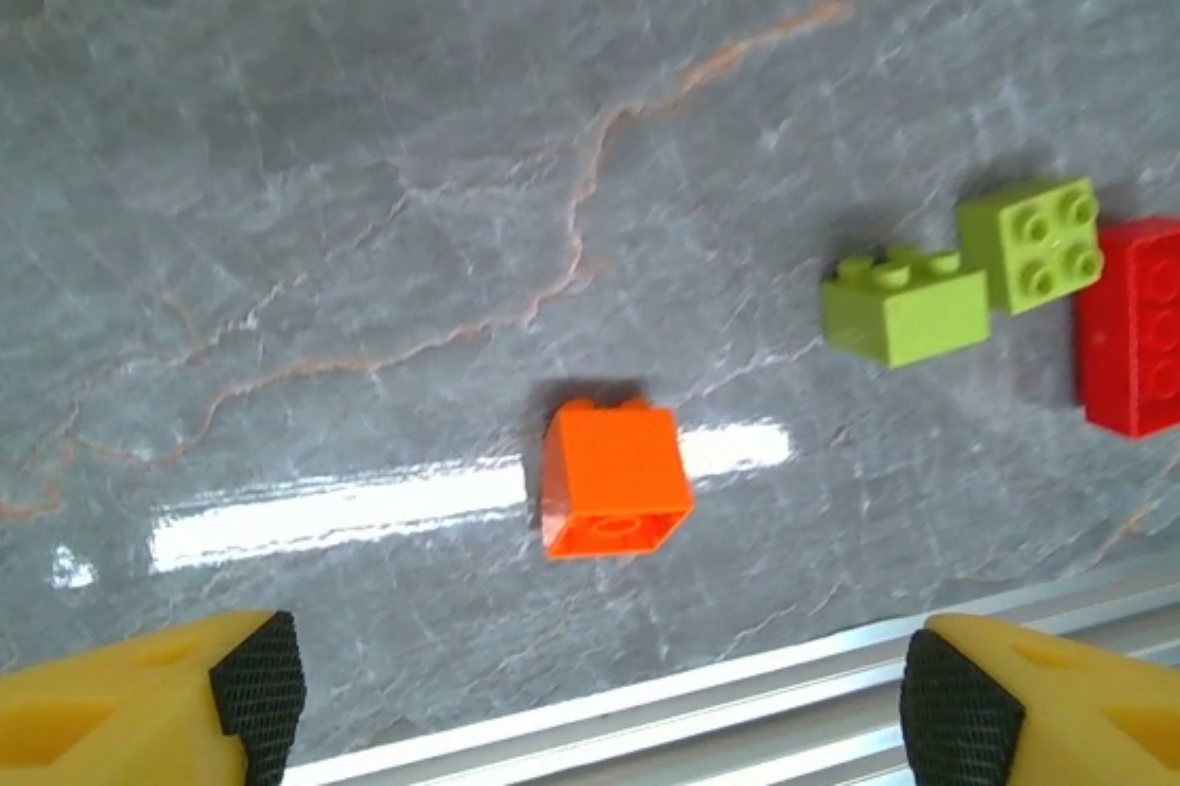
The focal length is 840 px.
What's the straight distance from the orange brick @ column 613, row 479 over to the red brick @ column 1147, row 327? No need to be exact. Answer in a sentence. Answer: I get 17 centimeters.
Let me know whether the orange brick @ column 613, row 479 exceeds 9.1 centimeters in width. Answer: Nope.
What depth would a depth sensor at the camera report for the red brick @ column 1147, row 327? No need to be exact. Answer in a sentence. Answer: The depth is 25 centimeters.
In this picture, how far from the camera is the orange brick @ column 613, row 479? No need to be exact. Tell me briefly. Answer: Approximately 20 centimeters.
